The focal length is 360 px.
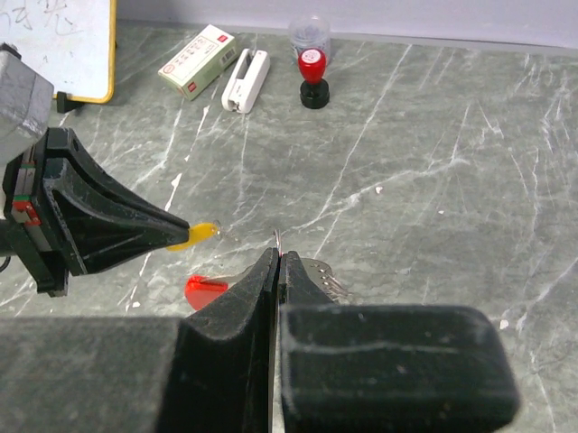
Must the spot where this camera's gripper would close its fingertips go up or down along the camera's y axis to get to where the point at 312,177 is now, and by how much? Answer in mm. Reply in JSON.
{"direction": "up", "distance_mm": 63}

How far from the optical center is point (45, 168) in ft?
0.65

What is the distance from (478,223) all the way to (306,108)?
0.27 m

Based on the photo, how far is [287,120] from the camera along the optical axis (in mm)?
492

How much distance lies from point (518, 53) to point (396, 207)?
11.99 inches

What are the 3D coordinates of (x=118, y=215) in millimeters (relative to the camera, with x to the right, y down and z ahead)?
(-121, 1, 242)

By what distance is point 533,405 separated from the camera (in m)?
0.33

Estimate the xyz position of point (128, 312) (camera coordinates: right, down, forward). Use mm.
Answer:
(-191, 113, 403)

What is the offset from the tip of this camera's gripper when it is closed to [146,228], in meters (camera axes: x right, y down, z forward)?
(-0.108, -0.006, 0.114)

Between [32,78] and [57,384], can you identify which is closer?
[57,384]

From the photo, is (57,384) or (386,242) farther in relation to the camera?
(386,242)

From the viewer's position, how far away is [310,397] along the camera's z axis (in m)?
0.03

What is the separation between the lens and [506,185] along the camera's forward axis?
0.42 m

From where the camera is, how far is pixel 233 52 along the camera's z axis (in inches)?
21.12

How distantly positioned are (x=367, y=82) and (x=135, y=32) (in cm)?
41.4

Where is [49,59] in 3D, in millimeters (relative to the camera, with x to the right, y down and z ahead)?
(-365, -230, 520)

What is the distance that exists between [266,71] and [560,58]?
41.1 centimetres

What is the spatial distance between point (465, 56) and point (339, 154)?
24.5cm

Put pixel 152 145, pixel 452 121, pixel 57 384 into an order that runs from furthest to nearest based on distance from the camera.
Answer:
pixel 152 145 → pixel 452 121 → pixel 57 384

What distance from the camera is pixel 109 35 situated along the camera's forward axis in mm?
495

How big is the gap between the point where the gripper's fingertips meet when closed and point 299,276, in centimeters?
4.0

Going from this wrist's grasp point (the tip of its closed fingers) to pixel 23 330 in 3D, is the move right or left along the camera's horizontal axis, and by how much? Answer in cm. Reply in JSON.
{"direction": "left", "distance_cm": 2.3}

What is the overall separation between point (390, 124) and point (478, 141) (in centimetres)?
11.1

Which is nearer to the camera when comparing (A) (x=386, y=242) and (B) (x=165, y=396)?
(B) (x=165, y=396)

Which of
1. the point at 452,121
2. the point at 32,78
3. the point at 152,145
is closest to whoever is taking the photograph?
the point at 32,78

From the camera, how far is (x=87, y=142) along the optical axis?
0.52 meters

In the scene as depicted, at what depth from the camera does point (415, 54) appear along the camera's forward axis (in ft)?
1.70
